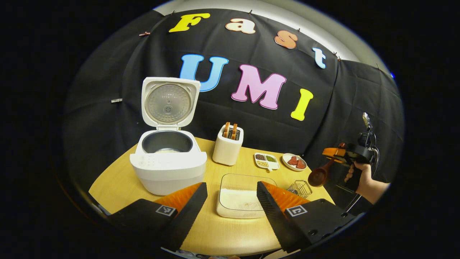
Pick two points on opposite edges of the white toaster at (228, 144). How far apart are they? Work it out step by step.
True span ≈ 11.9 cm
Edges: (215, 141), (240, 148)
Apparent span = √((240 - 215)² + (148 - 141)²) = 26 px
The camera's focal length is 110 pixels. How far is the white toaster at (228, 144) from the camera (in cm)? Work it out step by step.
Depth = focal length × true span / apparent span = 110 × 11.9 / 26 = 50.3 cm
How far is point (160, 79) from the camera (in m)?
0.329
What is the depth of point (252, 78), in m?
0.696
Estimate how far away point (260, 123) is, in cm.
82.8
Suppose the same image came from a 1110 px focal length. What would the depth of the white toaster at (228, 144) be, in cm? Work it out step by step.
Depth = focal length × true span / apparent span = 1110 × 11.9 / 26 = 508.0 cm
